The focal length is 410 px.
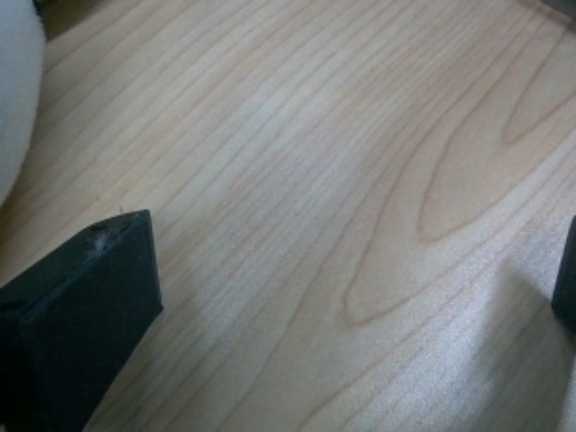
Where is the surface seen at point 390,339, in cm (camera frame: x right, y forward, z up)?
(2.3, 9.1, -2.8)

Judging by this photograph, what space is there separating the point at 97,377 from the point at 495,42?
0.455 ft

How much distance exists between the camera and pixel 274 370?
0.090m

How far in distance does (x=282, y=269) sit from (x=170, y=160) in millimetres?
44

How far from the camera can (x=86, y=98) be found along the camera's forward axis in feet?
0.412

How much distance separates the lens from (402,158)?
0.110m

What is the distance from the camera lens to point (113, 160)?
11.6cm

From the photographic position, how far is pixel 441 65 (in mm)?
123

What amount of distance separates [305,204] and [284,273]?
1.9 cm

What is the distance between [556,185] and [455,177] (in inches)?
1.05

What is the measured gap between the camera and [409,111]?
117 millimetres

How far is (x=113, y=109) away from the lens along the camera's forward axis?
0.404 feet

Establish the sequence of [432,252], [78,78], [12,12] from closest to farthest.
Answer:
[12,12] < [432,252] < [78,78]

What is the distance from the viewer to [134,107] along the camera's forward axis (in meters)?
0.123

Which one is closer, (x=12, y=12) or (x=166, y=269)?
(x=12, y=12)

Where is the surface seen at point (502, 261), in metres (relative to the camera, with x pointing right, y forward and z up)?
(0.052, 0.097, -0.011)

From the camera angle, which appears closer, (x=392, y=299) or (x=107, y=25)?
(x=392, y=299)

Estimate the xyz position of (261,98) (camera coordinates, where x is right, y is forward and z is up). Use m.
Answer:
(-0.008, 0.122, 0.035)

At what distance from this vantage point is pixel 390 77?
0.122 metres

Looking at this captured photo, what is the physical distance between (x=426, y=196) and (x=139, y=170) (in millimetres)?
77

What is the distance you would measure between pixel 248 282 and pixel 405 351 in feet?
0.129

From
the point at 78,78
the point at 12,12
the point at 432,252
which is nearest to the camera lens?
the point at 12,12
